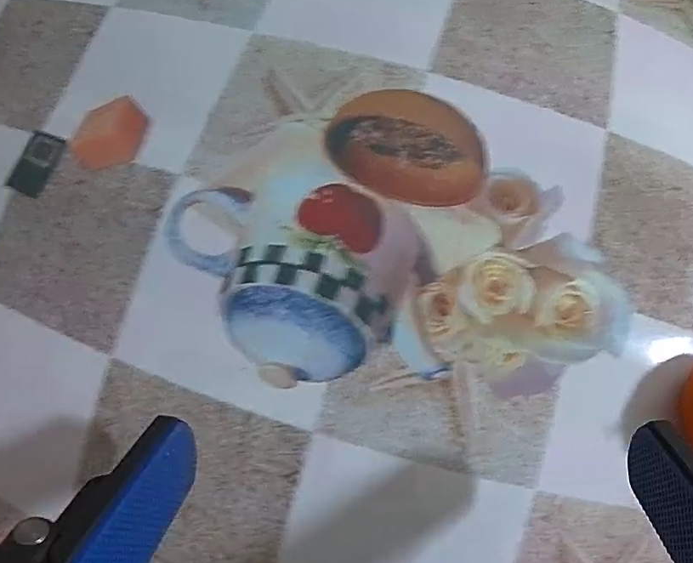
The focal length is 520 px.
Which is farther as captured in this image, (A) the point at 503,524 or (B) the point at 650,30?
(B) the point at 650,30

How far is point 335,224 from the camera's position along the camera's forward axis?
0.512ft

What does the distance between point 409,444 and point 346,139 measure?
95mm

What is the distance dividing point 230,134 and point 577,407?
5.46 inches

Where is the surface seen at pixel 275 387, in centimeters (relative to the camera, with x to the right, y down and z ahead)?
(-2.0, 3.0, 14.5)

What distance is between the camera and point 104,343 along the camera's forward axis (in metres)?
0.15

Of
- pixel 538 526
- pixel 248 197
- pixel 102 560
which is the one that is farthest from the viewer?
pixel 248 197

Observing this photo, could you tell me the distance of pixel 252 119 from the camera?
16.5 centimetres

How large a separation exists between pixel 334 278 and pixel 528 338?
6.0 cm

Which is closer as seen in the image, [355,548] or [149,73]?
[355,548]

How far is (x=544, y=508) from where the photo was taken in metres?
0.13

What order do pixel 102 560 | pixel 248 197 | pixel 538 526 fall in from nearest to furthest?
pixel 102 560, pixel 538 526, pixel 248 197

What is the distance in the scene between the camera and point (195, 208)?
0.16 meters

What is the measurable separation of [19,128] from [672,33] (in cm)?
26.7

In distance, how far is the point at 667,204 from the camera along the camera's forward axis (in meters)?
0.15

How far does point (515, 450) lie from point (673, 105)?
140mm

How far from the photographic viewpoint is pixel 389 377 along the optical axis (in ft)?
0.47

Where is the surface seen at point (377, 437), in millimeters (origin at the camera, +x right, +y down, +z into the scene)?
(8, 43, 141)

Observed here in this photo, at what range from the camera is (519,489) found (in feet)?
0.45

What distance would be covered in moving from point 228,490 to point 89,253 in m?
0.09

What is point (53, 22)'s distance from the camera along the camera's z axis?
0.580ft

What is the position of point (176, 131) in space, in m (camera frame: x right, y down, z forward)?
(-0.058, -0.050, 0.165)

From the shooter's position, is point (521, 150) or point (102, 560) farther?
point (521, 150)
